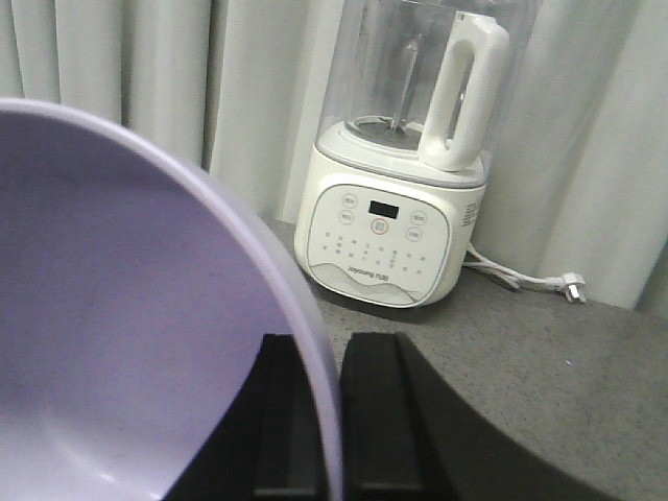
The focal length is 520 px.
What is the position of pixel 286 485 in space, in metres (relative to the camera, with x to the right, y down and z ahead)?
(-0.007, 0.034, 0.070)

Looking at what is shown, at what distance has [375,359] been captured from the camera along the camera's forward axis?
0.109 metres

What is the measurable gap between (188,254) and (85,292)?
0.130 ft

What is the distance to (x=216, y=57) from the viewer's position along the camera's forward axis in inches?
28.37

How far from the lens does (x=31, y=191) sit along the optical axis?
13.8 centimetres

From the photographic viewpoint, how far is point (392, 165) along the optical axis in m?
0.530

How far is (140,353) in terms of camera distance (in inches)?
6.42

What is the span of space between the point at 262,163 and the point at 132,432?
0.613 meters

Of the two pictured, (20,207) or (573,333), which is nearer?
(20,207)

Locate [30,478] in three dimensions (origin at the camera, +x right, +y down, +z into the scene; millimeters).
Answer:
(-89, 72, 153)

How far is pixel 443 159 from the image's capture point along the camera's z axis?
53.5cm

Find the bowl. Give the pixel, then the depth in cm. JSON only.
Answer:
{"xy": [125, 314], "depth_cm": 16.1}

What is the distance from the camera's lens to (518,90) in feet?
2.084

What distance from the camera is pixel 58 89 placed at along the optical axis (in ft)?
2.549

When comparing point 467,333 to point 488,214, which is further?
point 488,214

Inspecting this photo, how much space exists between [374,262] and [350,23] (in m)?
0.257

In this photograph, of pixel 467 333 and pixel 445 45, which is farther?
pixel 467 333

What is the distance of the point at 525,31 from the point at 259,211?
1.422 ft
